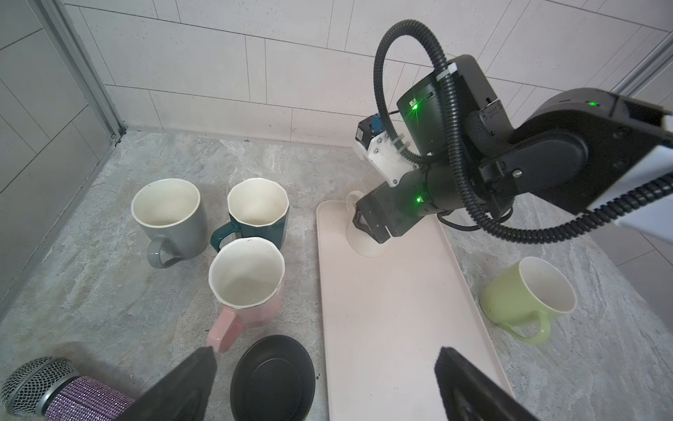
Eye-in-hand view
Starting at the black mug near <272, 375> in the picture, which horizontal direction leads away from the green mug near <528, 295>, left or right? left
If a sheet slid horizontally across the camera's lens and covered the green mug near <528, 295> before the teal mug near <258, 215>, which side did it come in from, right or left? right
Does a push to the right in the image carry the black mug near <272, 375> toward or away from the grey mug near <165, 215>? away from
